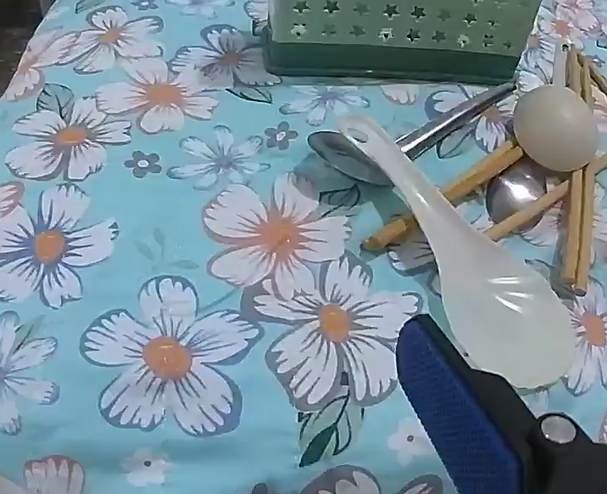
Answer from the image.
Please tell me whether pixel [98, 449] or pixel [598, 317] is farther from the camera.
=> pixel [598, 317]
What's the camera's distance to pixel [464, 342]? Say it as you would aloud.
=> two hundred seventeen millimetres
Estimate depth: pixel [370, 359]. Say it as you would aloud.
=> two hundred eight millimetres
